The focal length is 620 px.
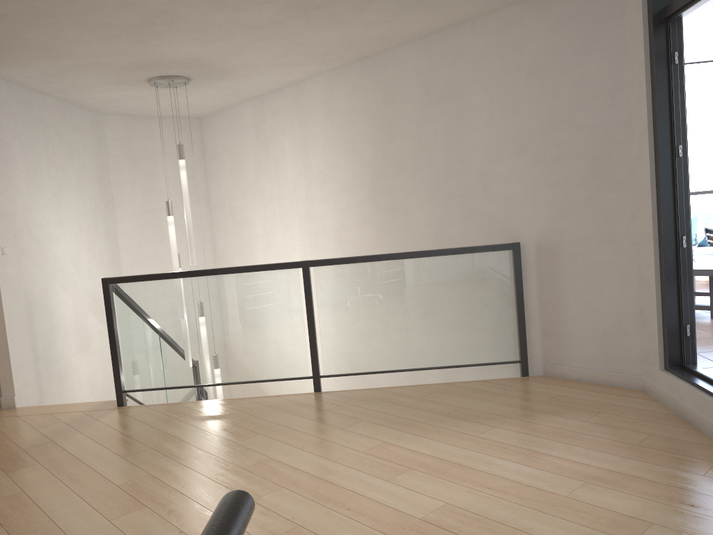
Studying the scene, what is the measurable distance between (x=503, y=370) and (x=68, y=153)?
4681 millimetres

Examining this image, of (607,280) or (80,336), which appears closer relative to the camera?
(607,280)

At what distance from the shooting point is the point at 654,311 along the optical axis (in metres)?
3.80

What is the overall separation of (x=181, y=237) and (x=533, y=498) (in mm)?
5928

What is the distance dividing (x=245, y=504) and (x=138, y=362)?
14.2 ft

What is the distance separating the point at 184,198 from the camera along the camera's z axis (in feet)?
18.6

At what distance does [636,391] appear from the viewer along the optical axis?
13.2 ft

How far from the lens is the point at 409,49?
516 centimetres

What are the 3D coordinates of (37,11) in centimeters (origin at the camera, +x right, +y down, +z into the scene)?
(-193, -155, 373)

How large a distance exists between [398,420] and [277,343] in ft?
4.05

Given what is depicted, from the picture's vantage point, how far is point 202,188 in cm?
786

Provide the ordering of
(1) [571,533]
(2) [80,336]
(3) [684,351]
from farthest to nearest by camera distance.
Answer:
(2) [80,336] → (3) [684,351] → (1) [571,533]

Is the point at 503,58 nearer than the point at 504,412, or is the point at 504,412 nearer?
the point at 504,412

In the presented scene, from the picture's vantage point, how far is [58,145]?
19.7 ft

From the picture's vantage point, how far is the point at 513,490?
9.22 ft

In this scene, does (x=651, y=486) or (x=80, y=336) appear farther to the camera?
(x=80, y=336)

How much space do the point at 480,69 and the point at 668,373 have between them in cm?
253

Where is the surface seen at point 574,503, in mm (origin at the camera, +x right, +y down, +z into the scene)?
(933, 1011, 2648)

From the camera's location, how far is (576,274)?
430 cm

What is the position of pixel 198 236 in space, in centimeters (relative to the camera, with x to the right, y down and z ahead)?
(-201, -39, 782)

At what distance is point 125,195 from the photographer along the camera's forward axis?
7.21 metres

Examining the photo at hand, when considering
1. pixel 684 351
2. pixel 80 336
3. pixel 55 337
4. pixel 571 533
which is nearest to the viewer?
pixel 571 533

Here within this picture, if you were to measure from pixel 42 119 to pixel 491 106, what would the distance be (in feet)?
13.5
